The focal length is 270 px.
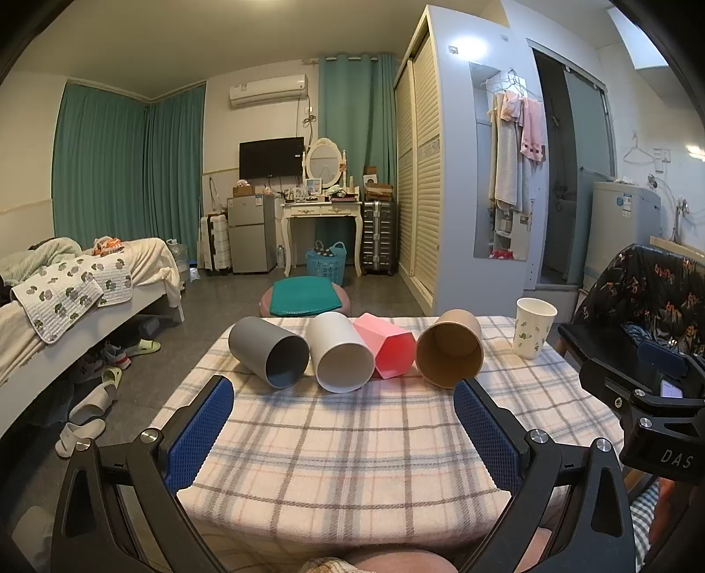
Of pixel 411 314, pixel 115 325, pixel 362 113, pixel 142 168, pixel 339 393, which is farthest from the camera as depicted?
pixel 142 168

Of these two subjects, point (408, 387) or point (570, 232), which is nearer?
point (408, 387)

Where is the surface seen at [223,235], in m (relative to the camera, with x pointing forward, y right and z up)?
(2.561, -1.235, 0.689)

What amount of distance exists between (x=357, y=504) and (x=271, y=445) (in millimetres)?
105

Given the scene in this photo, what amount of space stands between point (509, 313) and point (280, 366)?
1597mm

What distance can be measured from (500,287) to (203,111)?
3622mm

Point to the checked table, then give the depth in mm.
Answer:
(352,445), 239 mm

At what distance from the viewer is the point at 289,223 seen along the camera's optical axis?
100.69 inches

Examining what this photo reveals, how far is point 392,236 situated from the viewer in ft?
8.139

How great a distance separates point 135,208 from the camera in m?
2.597

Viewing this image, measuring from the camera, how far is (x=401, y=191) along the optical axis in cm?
248.1

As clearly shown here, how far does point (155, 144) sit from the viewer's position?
8.230ft

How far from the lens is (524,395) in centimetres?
27.7

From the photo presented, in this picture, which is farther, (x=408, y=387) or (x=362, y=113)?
(x=362, y=113)

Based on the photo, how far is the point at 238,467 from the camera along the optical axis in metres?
0.205

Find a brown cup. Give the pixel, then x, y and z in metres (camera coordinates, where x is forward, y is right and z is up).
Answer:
[449, 347], at (0.380, 0.159, -0.068)

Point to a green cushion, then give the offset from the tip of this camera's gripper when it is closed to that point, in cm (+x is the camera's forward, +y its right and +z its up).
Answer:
[304, 297], offset (61.1, -10.4, 4.7)

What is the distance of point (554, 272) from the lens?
1973mm

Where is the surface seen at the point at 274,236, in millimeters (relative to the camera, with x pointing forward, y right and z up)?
(2786, -725, 698)

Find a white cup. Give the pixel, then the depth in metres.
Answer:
[339, 358], 0.317 metres

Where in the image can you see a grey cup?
(269, 351)

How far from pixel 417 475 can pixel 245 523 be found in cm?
15.2

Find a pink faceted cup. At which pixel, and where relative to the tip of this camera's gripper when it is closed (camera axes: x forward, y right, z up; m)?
(388,351), offset (0.195, 0.056, -0.025)
